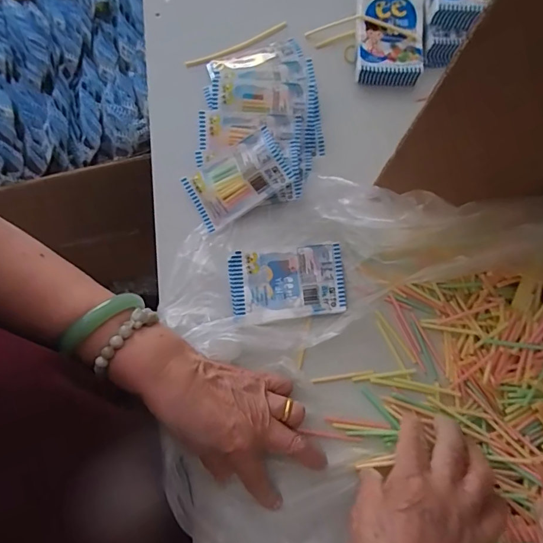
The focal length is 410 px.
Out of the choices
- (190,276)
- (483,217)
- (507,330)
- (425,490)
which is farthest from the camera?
(190,276)

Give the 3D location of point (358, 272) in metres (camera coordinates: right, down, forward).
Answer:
(0.088, 0.002, 0.407)

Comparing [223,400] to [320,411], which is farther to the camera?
[320,411]

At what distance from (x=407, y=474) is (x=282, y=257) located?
21.9cm

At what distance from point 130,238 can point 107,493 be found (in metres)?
0.476

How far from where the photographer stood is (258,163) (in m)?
0.395

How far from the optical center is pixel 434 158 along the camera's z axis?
29.4cm

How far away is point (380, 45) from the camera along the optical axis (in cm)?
44.6

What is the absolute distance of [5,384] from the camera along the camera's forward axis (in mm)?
228

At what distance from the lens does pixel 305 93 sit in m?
0.419

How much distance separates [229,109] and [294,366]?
26.3 cm

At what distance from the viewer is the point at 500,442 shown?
0.353m

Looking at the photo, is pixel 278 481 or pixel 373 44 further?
pixel 373 44

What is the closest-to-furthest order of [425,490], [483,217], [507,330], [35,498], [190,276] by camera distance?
[35,498]
[425,490]
[483,217]
[507,330]
[190,276]

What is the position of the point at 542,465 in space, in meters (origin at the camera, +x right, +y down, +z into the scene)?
(0.232, 0.166, 0.336)

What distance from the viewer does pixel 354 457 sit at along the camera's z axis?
1.199ft

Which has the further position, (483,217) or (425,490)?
(483,217)

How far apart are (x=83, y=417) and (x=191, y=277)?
17.4 centimetres

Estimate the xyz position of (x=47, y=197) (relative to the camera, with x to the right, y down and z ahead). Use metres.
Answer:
(-0.306, -0.100, 0.573)

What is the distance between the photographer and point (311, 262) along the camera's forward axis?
0.405m

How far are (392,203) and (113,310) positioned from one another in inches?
9.71

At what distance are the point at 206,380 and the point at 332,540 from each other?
18.3 centimetres

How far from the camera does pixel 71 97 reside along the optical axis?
1.918 ft
